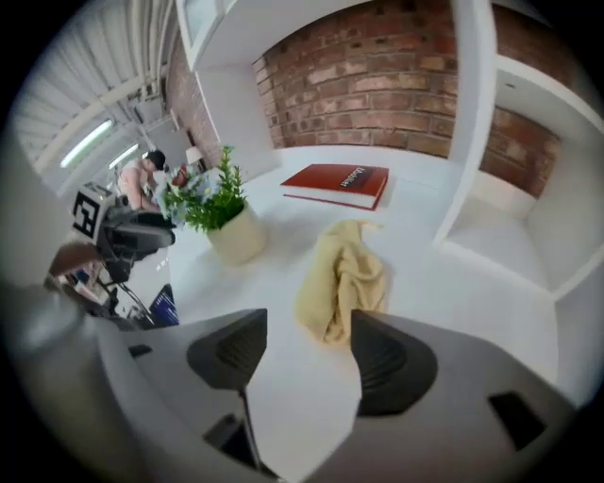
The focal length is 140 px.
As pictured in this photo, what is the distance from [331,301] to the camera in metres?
0.15

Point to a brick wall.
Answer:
[377,85]

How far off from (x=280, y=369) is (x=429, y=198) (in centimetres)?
42.6

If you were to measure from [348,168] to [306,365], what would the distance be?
0.43m

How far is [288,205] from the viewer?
0.36 meters

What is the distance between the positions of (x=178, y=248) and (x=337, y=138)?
0.66 metres

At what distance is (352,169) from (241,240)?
0.33 m

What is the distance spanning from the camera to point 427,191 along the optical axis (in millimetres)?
291

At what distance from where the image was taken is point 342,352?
0.414 feet

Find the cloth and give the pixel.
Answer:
[344, 276]

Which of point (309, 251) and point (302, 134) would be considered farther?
point (302, 134)

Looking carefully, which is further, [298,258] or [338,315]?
[298,258]

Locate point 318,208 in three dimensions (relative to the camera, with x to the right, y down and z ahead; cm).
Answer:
(2.7, -7.4, 31.9)

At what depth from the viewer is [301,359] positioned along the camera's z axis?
129mm

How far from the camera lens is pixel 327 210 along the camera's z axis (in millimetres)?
305

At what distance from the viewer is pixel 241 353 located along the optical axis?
6.0 cm

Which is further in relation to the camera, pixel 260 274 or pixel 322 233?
pixel 322 233

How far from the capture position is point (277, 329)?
0.512ft

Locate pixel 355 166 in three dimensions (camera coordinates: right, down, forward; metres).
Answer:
(0.138, -0.211, 0.368)
